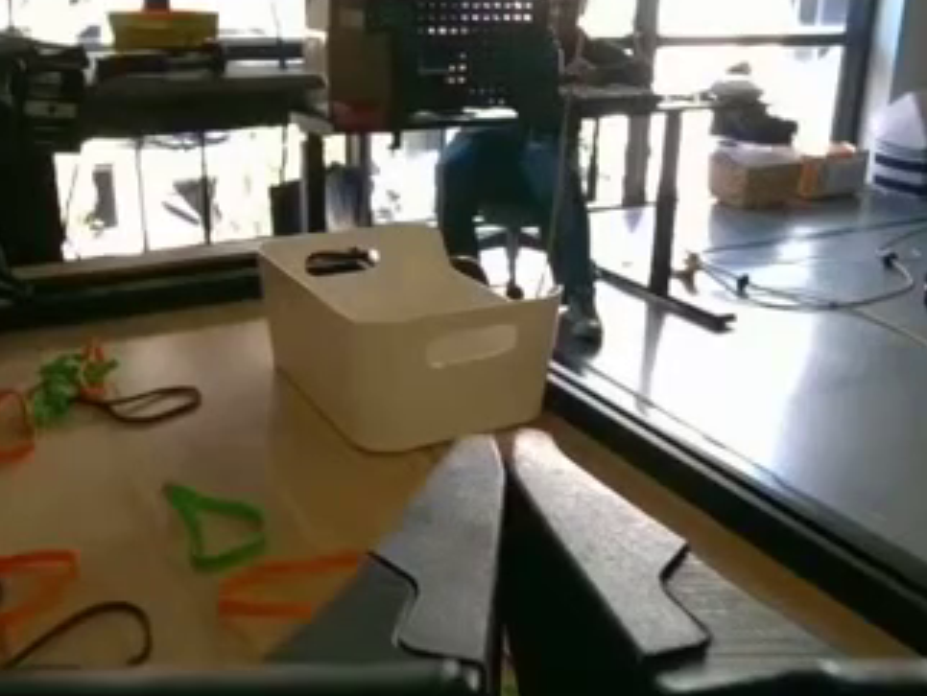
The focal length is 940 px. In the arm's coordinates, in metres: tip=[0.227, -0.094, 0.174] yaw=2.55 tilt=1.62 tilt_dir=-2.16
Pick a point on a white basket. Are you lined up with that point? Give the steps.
White basket: at (413, 355)
Where the gripper would land if lowered vertically: below the picture
Error right in the picture ≈ -0.015 m
Error up in the picture ≈ 0.374 m
Picture right, in the arm's axes = (cos(yaw), sin(yaw)) = (cos(2.55), sin(2.55)) = (-0.830, 0.558)
Picture up, in the arm's axes = (-sin(yaw), cos(yaw)) = (-0.558, -0.830)
Move = error right × picture right + error up × picture up = -0.015 × (-0.830, 0.558) + 0.374 × (-0.558, -0.830) = (-0.196, -0.319) m
New position = tip + move = (0.227, -0.094) + (-0.196, -0.319) = (0.031, -0.413) m
Distance to move = √((-0.196)² + (-0.319)²) = 0.374 m
Lined up (within 0.02 m)? 0.374 ≥ 0.02, so no
